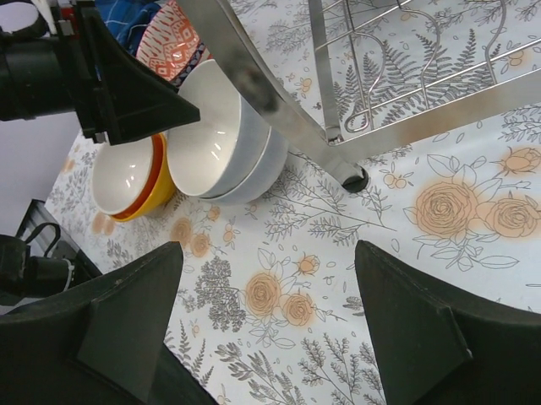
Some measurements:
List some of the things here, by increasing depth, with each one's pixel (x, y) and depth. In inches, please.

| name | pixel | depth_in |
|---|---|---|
| metal dish rack | [338, 147] | 8.6 |
| white bowl | [270, 163] | 11.1 |
| white bowl | [209, 157] | 12.7 |
| orange bowl | [160, 187] | 15.1 |
| yellow bowl | [164, 187] | 15.4 |
| red patterned bowl | [170, 45] | 16.8 |
| white bowl | [120, 174] | 17.4 |

